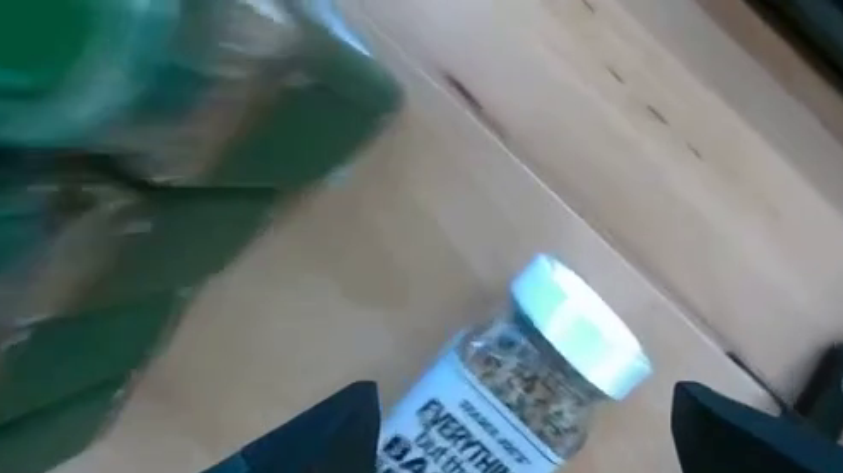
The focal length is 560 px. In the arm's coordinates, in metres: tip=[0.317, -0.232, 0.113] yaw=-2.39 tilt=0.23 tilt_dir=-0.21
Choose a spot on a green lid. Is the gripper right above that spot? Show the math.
Green lid: at (48, 62)
Going straight down, the gripper lands at: (535, 354)
Offset right in the image ≈ -0.061 m
Offset up in the image ≈ 0.057 m
Image right, in the arm's axes = (cos(yaw), sin(yaw)) = (cos(-2.39), sin(-2.39)) = (-0.731, -0.683)
Image up, in the arm's axes = (-sin(yaw), cos(yaw)) = (0.683, -0.731)
Move = offset right * image right + offset up * image up = -0.061 * (-0.731, -0.683) + 0.057 * (0.683, -0.731) = (0.084, 0.000) m
New position = tip + move = (0.317, -0.232) + (0.084, 0.000) = (0.401, -0.232) m
Distance to move = sqrt(0.084^2 + 0.000^2) = 0.084 m
Lined up (within 0.02 m)? 0.084 >= 0.02, so no
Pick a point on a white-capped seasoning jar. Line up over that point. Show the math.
White-capped seasoning jar: at (486, 427)
Going straight down, the gripper lands at: (535, 354)
Offset right in the image ≈ -0.013 m
Offset up in the image ≈ -0.020 m
Image right, in the arm's axes = (cos(yaw), sin(yaw)) = (cos(-2.39), sin(-2.39)) = (-0.731, -0.683)
Image up, in the arm's axes = (-sin(yaw), cos(yaw)) = (0.683, -0.731)
Move = offset right * image right + offset up * image up = -0.013 * (-0.731, -0.683) + (-0.020) * (0.683, -0.731) = (-0.004, 0.023) m
New position = tip + move = (0.317, -0.232) + (-0.004, 0.023) = (0.313, -0.209) m
Distance to move = sqrt((-0.004)^2 + 0.023^2) = 0.023 m
Lined up before the move (within 0.02 m)? 0.023 >= 0.02, so no
